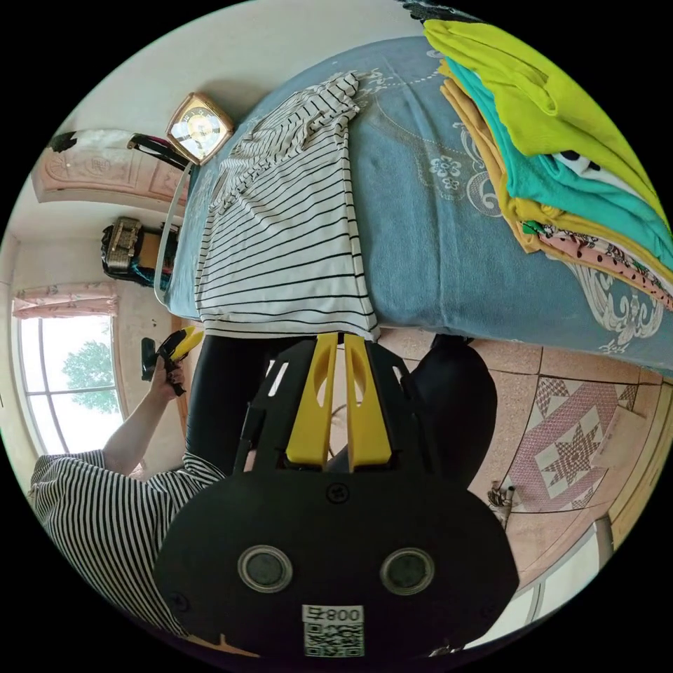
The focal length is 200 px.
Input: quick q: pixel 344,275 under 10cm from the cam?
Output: No
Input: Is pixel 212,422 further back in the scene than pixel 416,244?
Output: Yes
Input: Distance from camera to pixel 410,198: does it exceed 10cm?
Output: Yes
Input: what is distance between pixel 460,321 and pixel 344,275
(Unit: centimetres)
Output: Around 16.1cm, point to point.
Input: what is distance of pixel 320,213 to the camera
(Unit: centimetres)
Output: It's about 28.2cm away.
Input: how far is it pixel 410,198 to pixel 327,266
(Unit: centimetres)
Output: The distance is about 15.1cm.
